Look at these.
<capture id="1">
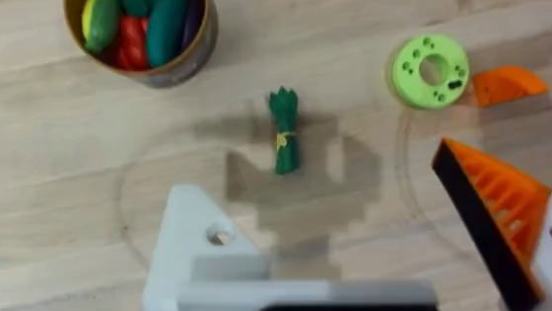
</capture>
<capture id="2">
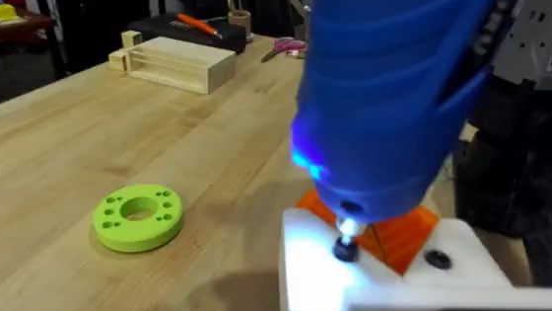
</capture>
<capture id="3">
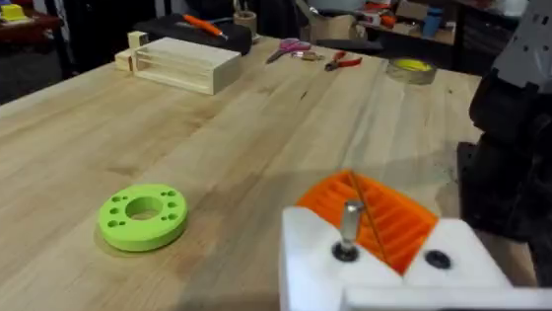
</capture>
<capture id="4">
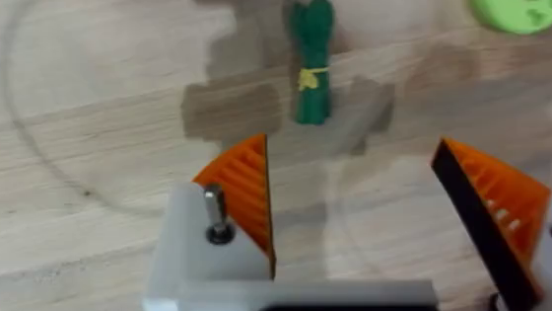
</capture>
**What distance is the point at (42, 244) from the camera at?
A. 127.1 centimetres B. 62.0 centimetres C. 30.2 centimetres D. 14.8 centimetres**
C.

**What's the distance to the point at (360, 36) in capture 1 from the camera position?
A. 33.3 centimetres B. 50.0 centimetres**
B.

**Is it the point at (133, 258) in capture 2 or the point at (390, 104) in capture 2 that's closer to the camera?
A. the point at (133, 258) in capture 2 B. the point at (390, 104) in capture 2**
B.

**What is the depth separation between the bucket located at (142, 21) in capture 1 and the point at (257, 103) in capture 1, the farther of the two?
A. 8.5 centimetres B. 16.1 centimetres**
A.

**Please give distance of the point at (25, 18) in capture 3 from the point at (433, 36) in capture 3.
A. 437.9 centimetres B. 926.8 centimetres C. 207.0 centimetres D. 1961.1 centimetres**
C.

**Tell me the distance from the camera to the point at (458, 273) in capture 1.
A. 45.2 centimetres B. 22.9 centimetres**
A.

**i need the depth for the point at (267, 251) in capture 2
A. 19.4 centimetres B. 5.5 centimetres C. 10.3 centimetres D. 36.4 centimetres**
D.

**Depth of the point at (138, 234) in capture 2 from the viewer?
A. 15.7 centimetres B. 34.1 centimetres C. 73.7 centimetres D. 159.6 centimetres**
B.

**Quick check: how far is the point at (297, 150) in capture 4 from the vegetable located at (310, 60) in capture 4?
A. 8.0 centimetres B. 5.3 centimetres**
A.

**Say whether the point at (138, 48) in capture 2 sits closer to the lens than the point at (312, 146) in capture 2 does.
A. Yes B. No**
B.

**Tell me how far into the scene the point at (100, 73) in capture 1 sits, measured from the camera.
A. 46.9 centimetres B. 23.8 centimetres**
A.

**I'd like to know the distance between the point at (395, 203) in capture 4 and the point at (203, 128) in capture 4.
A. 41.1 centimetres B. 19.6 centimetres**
B.

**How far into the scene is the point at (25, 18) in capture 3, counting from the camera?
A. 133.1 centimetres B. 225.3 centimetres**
A.

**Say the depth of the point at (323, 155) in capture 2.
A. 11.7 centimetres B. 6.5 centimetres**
A.

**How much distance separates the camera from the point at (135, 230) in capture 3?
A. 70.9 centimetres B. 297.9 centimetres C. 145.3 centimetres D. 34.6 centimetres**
D.

